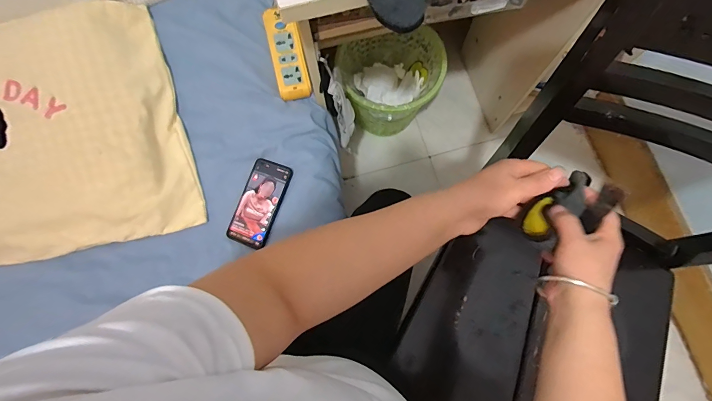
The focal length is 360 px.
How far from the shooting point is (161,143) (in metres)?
0.637

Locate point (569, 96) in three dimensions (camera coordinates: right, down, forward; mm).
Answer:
(234, -113, 392)

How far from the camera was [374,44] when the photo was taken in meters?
1.005

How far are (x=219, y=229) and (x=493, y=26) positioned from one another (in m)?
0.919

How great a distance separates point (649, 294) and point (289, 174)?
65.2 centimetres

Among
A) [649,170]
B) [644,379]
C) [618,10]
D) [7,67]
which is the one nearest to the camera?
[618,10]

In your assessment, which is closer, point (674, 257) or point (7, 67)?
point (674, 257)

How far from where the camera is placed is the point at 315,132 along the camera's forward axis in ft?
2.187

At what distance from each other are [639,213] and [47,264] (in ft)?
4.504

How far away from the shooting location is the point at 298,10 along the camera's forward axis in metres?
0.396

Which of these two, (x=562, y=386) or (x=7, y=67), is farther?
(x=7, y=67)

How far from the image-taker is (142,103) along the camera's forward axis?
0.627 metres

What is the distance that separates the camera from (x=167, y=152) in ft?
2.100

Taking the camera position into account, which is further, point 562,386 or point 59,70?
point 59,70

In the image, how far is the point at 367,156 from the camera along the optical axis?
1112 mm

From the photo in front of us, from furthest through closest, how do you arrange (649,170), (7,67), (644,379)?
(649,170) → (7,67) → (644,379)

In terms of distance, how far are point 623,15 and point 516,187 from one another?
0.543ft

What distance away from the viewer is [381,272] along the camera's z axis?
353mm

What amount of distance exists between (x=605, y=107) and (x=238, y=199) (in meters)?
0.558

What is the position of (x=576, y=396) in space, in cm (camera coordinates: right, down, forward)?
(18.7, 16.7, 30.4)

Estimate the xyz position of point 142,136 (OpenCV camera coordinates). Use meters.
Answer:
(-0.377, -0.112, 0.631)

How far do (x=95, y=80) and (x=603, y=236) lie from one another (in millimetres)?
781

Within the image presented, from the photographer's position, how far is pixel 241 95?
2.252 ft
